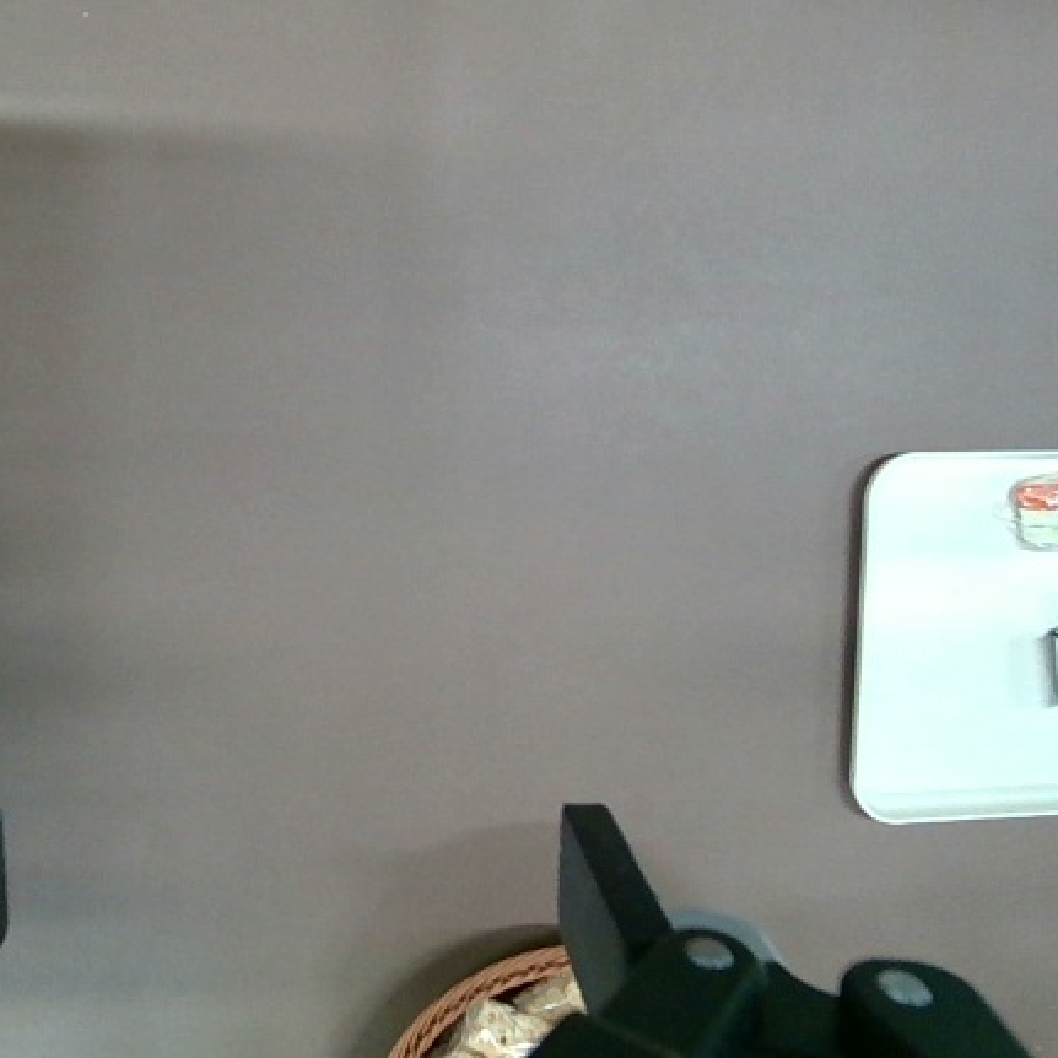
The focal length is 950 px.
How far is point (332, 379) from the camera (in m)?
0.585
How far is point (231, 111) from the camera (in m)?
0.562
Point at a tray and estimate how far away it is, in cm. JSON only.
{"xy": [963, 732], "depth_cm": 65.9}
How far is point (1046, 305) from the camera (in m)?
0.635
